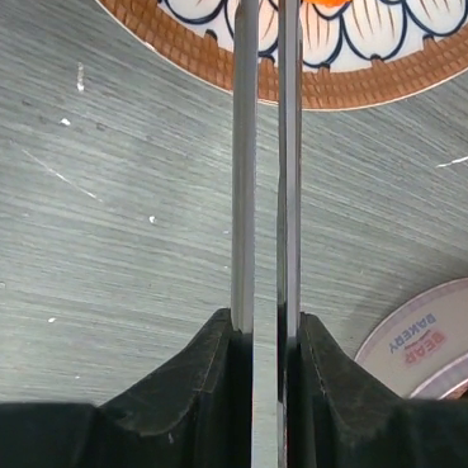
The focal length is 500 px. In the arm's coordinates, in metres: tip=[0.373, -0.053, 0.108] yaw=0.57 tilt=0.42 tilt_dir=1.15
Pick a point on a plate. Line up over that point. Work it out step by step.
Plate: pixel (396, 79)
Where the gripper would land: (191, 180)
Error right in the image ≈ 0.071 m
Error up in the image ≈ 0.048 m
Image right, in the arm's axes = (cos(yaw), sin(yaw)) = (cos(0.57), sin(0.57)) = (0.842, 0.540)
Image up, in the arm's axes = (-sin(yaw), cos(yaw)) = (-0.540, 0.842)
Move = error right × image right + error up × image up = 0.071 × (0.842, 0.540) + 0.048 × (-0.540, 0.842) = (0.034, 0.079) m
New position = tip + move = (0.373, -0.053) + (0.034, 0.079) = (0.407, 0.026) m
Length of the move = √(0.034² + 0.079²) = 0.086 m
Lined up before moving (within 0.02 m)? 0.086 ≥ 0.02, so no
